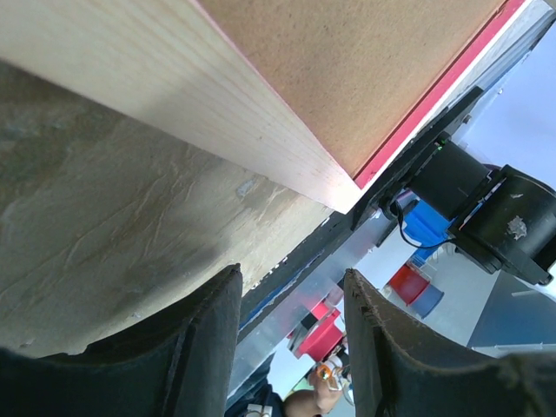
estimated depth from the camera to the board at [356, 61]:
9.0 cm.
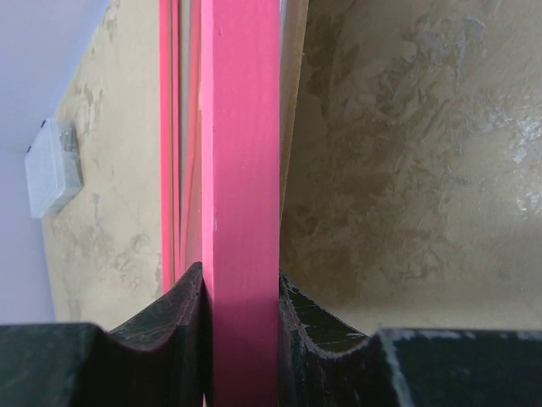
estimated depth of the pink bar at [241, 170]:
9.8 cm.
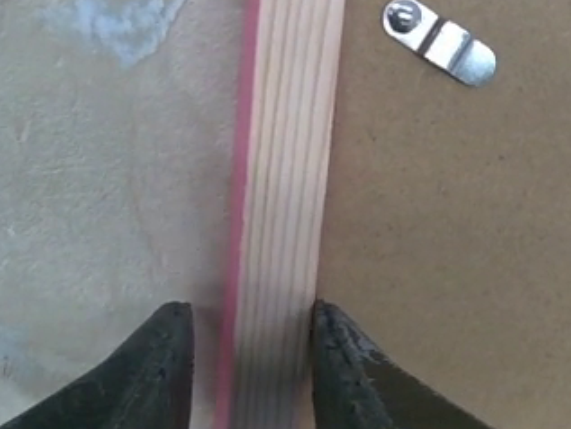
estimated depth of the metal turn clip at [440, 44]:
14.6 cm.
